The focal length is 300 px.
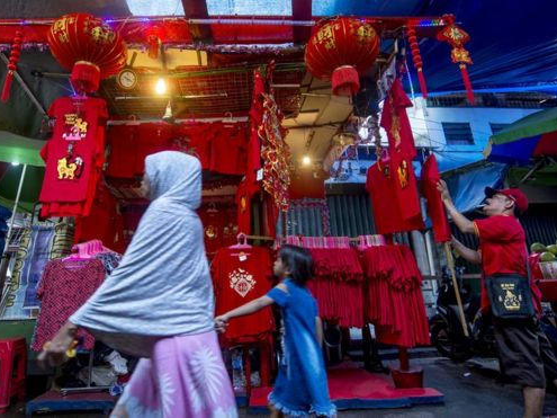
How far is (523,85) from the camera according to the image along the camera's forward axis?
6.35 m

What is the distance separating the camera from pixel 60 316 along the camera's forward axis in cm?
355

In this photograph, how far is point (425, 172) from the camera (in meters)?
4.16

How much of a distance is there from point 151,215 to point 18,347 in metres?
3.84

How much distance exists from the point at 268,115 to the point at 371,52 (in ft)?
5.04

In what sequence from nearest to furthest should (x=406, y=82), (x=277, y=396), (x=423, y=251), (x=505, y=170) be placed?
(x=277, y=396)
(x=406, y=82)
(x=505, y=170)
(x=423, y=251)

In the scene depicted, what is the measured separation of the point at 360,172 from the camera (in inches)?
426

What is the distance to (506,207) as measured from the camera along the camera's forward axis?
324 cm

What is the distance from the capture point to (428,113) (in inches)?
523

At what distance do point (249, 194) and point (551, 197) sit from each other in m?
10.0

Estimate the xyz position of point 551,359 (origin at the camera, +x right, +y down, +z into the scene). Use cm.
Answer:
(235, 131, 289)

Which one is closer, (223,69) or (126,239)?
(223,69)

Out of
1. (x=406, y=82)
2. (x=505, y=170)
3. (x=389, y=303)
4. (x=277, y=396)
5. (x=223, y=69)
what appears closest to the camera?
(x=277, y=396)

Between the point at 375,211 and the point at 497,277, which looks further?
the point at 375,211

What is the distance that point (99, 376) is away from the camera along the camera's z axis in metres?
3.99

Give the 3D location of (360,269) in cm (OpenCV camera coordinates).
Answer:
(107, 81, 421)

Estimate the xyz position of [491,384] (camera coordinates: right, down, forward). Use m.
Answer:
(2.88, 2.41, 4.47)

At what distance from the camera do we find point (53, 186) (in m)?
3.91

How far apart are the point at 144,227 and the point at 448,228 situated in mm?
3624

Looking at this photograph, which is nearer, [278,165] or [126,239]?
[278,165]

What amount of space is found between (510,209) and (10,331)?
6.14m

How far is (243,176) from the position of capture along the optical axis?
5.81 meters

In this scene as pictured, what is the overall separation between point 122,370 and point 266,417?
6.13 feet
